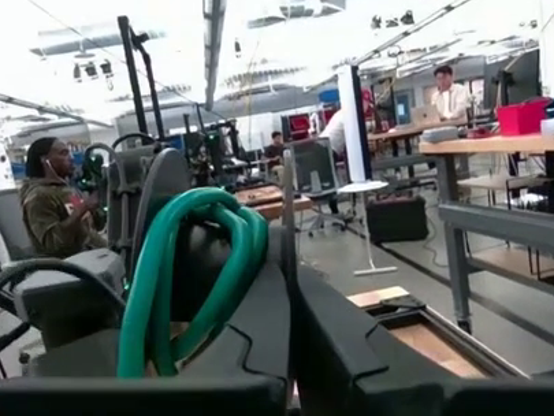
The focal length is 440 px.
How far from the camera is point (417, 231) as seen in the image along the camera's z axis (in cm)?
427.8

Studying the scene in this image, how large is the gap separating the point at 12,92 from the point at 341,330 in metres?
5.952

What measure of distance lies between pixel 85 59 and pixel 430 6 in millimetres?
4352

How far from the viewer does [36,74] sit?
5.059m

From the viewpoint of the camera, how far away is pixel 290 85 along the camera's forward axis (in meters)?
5.699

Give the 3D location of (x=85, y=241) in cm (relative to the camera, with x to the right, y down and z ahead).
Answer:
(-115.7, 20.2, 257.2)

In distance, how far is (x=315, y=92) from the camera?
19.023 ft

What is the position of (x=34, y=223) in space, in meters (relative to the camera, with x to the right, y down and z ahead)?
(-1.424, 0.092, 2.479)

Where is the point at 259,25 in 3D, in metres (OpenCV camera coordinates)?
(-0.230, -2.262, 5.480)

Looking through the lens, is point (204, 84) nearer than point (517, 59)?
No

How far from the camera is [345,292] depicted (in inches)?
129.90

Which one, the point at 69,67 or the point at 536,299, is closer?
the point at 536,299

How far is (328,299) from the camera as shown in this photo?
0.278 feet

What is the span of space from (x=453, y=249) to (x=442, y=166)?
0.411 meters

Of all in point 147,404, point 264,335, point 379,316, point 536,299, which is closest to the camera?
point 147,404

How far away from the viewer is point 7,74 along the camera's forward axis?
4914 mm

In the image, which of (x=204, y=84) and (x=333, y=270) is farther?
(x=204, y=84)

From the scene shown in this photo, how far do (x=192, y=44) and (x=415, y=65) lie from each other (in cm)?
283.6

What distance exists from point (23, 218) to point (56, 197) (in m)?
0.227

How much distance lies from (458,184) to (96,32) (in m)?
4.661

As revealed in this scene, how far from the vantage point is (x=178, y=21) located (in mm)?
5079

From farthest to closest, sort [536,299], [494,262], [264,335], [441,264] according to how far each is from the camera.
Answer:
[441,264] > [536,299] > [494,262] > [264,335]

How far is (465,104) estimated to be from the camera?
5.112 meters
